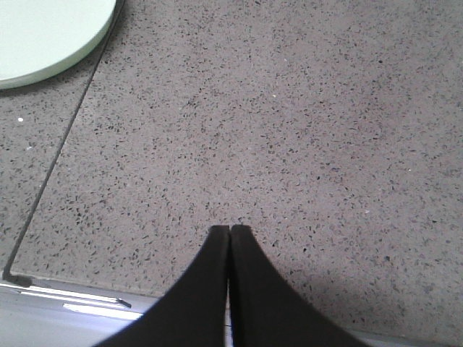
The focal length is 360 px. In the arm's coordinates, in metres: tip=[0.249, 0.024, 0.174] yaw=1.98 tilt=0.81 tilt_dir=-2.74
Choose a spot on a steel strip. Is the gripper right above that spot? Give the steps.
Steel strip: at (66, 296)
Where the gripper would land: (230, 252)
Gap right in the image ≈ -0.097 m
Gap up in the image ≈ -0.005 m
Image right, in the arm's axes = (cos(yaw), sin(yaw)) = (cos(1.98), sin(1.98)) = (-0.398, 0.917)
Image up, in the arm's axes = (-sin(yaw), cos(yaw)) = (-0.917, -0.398)
Move = gap right * image right + gap up * image up = -0.097 * (-0.398, 0.917) + (-0.005) * (-0.917, -0.398) = (0.043, -0.087) m
Target = tip + move = (0.249, 0.024) + (0.043, -0.087) = (0.292, -0.063) m
Distance to move = sqrt(0.043^2 + (-0.087)^2) = 0.097 m
Lined up (within 0.02 m)? 0.097 >= 0.02, so no
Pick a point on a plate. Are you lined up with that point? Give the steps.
Plate: at (51, 37)
Where the gripper would land: (230, 252)
Gap right in the image ≈ -0.150 m
Gap up in the image ≈ 0.201 m
Image right, in the arm's axes = (cos(yaw), sin(yaw)) = (cos(1.98), sin(1.98)) = (-0.398, 0.917)
Image up, in the arm's axes = (-sin(yaw), cos(yaw)) = (-0.917, -0.398)
Move = gap right * image right + gap up * image up = -0.150 * (-0.398, 0.917) + 0.201 * (-0.917, -0.398) = (-0.125, -0.218) m
Target = tip + move = (0.249, 0.024) + (-0.125, -0.218) = (0.124, -0.194) m
Distance to move = sqrt((-0.125)^2 + (-0.218)^2) = 0.251 m
Lined up (within 0.02 m)? 0.251 >= 0.02, so no
